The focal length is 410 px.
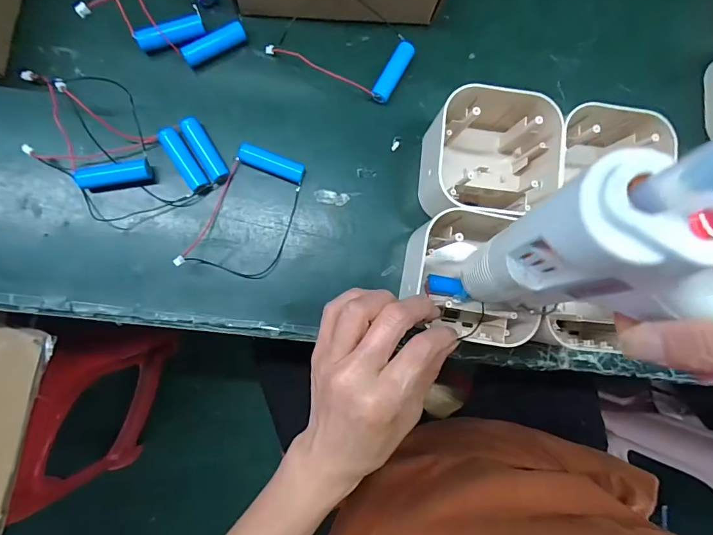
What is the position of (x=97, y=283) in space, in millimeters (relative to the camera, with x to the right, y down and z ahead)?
(-194, 12, 304)

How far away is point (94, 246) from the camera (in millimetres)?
303

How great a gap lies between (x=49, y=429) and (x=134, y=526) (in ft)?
1.71

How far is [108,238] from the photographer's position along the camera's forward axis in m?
0.30

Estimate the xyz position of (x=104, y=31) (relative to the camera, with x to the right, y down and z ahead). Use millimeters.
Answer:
(-195, -182, 314)

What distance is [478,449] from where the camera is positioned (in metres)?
0.40

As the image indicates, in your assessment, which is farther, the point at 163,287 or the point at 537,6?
the point at 537,6

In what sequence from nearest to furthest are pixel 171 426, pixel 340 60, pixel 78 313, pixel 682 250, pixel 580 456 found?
1. pixel 682 250
2. pixel 78 313
3. pixel 340 60
4. pixel 580 456
5. pixel 171 426

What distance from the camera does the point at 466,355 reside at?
334 mm

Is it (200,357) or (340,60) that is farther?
(200,357)

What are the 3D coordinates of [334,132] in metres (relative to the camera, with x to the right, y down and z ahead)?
(-0.018, -0.109, 0.328)

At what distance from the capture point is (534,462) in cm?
39.5

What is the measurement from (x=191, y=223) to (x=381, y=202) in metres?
0.15

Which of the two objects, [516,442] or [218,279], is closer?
[218,279]

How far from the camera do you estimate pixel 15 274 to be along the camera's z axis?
0.977 ft

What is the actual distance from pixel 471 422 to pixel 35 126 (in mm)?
472

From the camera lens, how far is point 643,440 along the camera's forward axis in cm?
90.1

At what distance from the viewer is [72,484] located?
794 millimetres

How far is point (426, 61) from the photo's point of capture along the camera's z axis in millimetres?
341

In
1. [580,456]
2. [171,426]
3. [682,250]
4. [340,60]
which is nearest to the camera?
[682,250]

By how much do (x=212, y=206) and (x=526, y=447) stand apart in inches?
15.04

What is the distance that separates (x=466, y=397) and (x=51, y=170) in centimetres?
54.2

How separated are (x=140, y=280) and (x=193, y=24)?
0.648 ft
